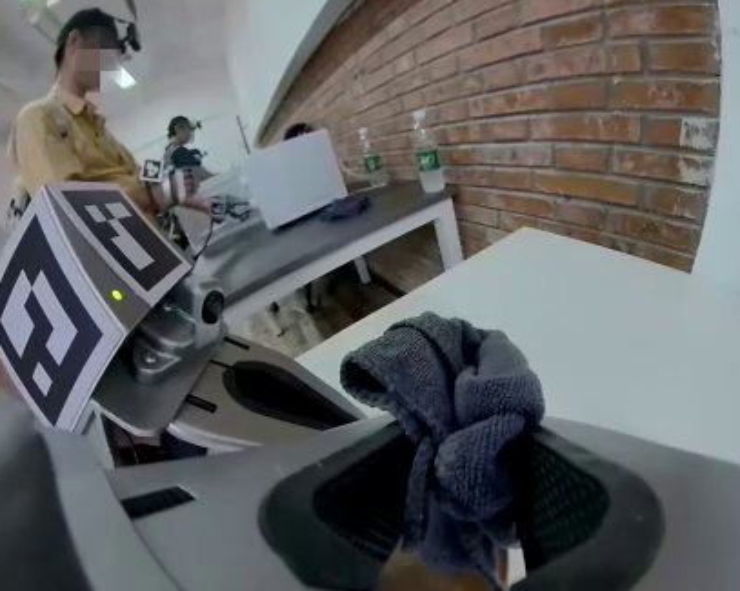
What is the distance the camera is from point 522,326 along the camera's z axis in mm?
229

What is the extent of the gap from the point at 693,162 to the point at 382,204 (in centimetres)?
74.1

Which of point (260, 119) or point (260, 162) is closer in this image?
point (260, 162)

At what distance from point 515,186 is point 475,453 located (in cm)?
62.9

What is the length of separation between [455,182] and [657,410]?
742 millimetres

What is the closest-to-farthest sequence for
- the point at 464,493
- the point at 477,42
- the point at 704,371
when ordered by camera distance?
the point at 464,493 < the point at 704,371 < the point at 477,42

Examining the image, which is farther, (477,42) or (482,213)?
(482,213)

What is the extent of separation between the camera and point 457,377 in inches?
3.87

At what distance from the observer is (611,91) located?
0.256 metres

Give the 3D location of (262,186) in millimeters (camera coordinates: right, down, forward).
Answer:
(-354, -336, 864)

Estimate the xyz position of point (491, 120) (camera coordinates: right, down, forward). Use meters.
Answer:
(0.254, -0.400, 0.509)

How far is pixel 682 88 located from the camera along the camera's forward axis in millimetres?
155

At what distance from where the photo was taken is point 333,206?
2.685ft

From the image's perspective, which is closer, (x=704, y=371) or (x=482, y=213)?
(x=704, y=371)

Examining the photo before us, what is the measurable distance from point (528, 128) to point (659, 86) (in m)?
0.269

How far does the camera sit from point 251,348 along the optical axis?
0.587 ft

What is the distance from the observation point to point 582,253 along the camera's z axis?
0.274 meters

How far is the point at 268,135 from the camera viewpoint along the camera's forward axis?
122.04 inches

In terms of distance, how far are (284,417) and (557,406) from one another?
17.2 cm

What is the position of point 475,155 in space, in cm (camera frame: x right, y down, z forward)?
(25.1, -35.9, 60.9)

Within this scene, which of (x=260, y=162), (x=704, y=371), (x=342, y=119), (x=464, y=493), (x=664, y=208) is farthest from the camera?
(x=342, y=119)

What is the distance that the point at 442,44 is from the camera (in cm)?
50.9

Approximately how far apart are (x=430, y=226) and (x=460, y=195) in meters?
0.241
